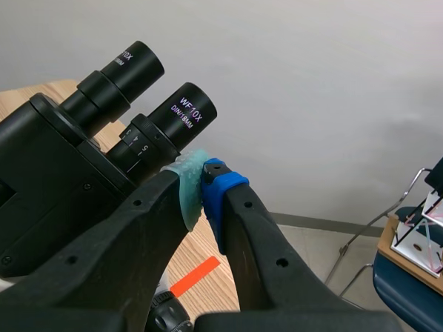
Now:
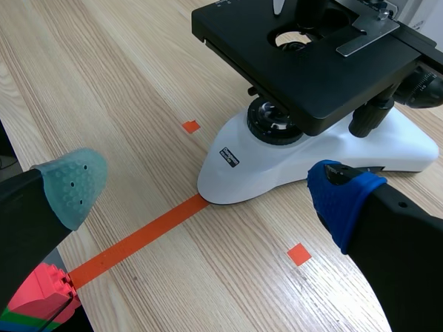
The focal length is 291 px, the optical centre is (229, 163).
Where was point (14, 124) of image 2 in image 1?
out of view
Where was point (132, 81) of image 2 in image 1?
out of view
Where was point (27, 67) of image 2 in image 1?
out of view
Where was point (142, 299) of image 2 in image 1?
out of view
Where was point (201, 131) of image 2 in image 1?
out of view
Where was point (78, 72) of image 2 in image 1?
out of view
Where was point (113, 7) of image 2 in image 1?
out of view
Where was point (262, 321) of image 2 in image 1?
out of view
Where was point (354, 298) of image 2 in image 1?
out of view
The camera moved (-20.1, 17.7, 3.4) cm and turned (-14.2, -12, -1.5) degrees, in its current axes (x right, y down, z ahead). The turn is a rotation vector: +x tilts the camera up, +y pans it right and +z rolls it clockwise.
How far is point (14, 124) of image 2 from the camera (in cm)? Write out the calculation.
Match in image 1: out of view, so can't triangulate
Depth by eye ≈ 37.8 cm
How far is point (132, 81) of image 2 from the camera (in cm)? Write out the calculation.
Match in image 1: out of view, so can't triangulate
Depth by eye ≈ 42.9 cm
